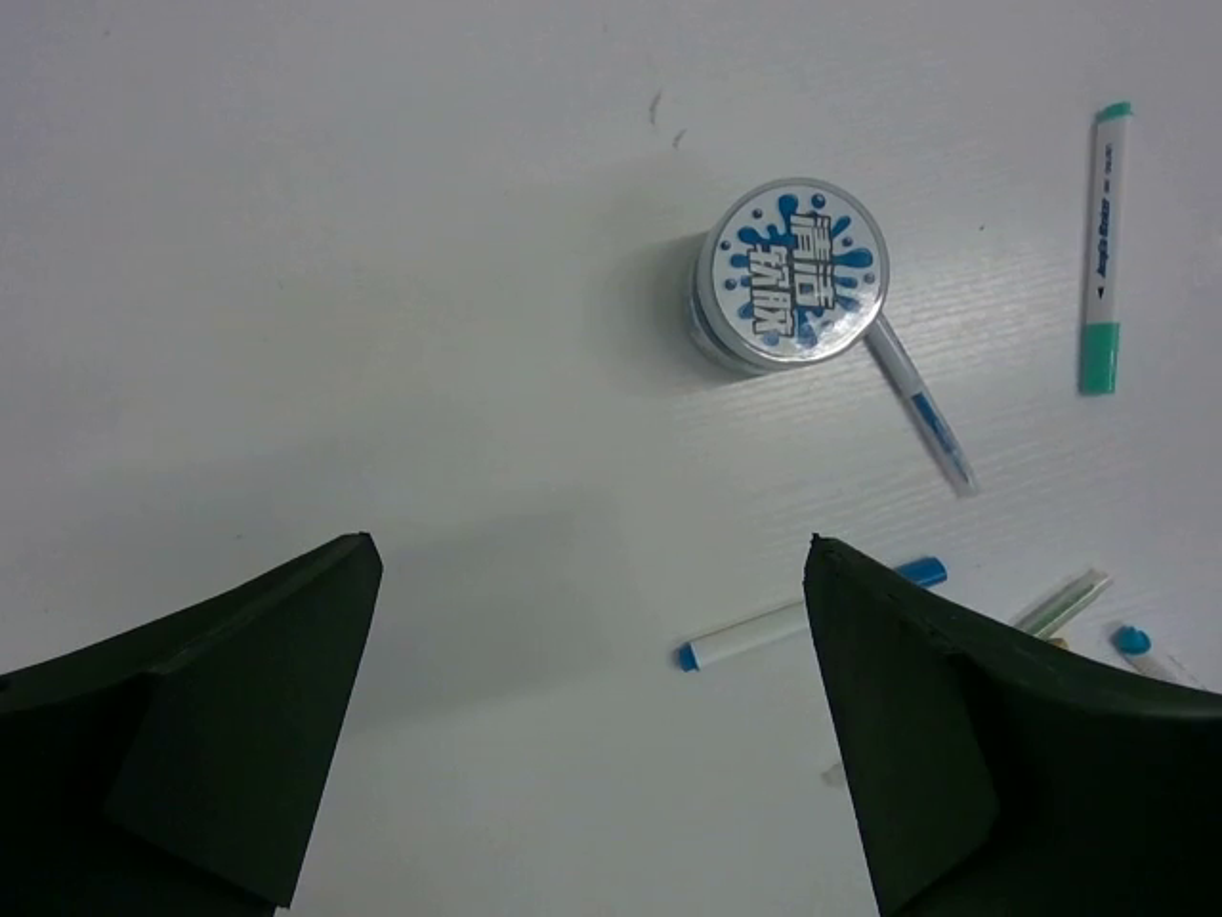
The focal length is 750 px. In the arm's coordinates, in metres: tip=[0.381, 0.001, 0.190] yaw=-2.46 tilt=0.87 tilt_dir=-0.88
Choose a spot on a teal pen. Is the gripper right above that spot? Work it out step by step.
Teal pen: pixel (1102, 249)
Spot straight below the gripper: (605, 502)
Offset right in the image ≈ 0.217 m
Offset up in the image ≈ 0.109 m
Image right, in the arm's axes = (cos(yaw), sin(yaw)) = (cos(-2.46), sin(-2.46)) = (-0.777, -0.630)
Image up, in the arm's axes = (-sin(yaw), cos(yaw)) = (0.630, -0.777)
Move = offset right × image right + offset up × image up = 0.217 × (-0.777, -0.630) + 0.109 × (0.630, -0.777) = (-0.100, -0.221) m
New position = tip + move = (0.381, 0.001) + (-0.100, -0.221) = (0.281, -0.220) m
Distance to move = √((-0.100)² + (-0.221)²) = 0.243 m
Lined up (within 0.02 m)? 0.243 ≥ 0.02, so no
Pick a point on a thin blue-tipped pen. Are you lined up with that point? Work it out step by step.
Thin blue-tipped pen: pixel (925, 407)
Spot straight below the gripper: (605, 502)
Offset right in the image ≈ 0.139 m
Offset up in the image ≈ 0.040 m
Image right, in the arm's axes = (cos(yaw), sin(yaw)) = (cos(-2.46), sin(-2.46)) = (-0.777, -0.630)
Image up, in the arm's axes = (-sin(yaw), cos(yaw)) = (0.630, -0.777)
Move = offset right × image right + offset up × image up = 0.139 × (-0.777, -0.630) + 0.040 × (0.630, -0.777) = (-0.083, -0.119) m
New position = tip + move = (0.381, 0.001) + (-0.083, -0.119) = (0.298, -0.118) m
Distance to move = √((-0.083)² + (-0.119)²) = 0.145 m
Lined up (within 0.02 m)? 0.145 ≥ 0.02, so no
